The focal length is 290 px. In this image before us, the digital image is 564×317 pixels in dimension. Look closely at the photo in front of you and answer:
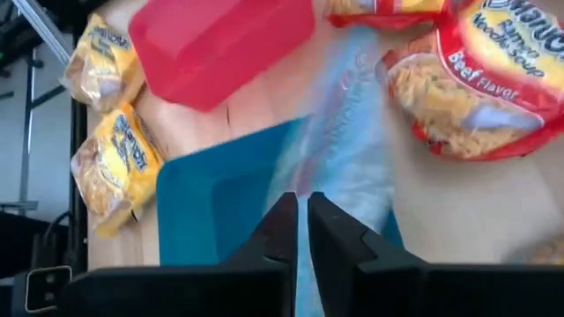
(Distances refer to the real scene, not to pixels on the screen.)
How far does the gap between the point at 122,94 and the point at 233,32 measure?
0.535ft

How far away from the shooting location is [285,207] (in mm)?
89

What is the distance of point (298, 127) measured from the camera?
0.797 ft

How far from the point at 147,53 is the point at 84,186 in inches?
6.83

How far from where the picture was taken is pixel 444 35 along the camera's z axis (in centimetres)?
21.4

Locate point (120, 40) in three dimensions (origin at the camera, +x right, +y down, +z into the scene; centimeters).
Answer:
(-21.0, -15.4, 37.0)

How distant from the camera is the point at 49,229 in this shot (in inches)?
13.90

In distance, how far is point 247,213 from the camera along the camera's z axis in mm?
285

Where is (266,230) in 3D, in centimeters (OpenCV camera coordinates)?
(-0.4, 1.9, 7.3)

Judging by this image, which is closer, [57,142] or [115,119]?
[115,119]

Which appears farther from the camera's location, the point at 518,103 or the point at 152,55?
the point at 152,55

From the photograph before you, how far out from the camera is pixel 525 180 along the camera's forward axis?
20.9cm

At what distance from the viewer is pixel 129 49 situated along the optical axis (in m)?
0.361

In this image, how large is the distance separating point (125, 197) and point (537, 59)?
368mm

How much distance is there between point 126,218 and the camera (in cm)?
31.6

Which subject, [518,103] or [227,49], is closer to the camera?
[518,103]

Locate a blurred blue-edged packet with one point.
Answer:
[347, 151]

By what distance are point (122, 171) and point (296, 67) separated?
0.224 meters
